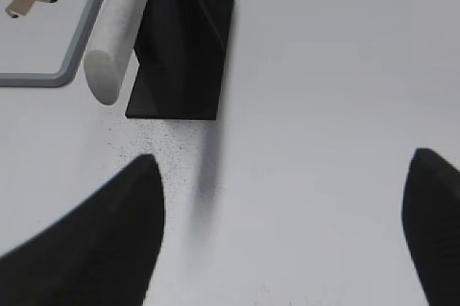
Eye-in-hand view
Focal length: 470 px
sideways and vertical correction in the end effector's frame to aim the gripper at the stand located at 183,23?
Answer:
3.3 inches to the left and 1.7 inches down.
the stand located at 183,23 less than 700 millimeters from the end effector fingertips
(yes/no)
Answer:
Yes.
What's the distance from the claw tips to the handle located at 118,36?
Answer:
7.4 inches.
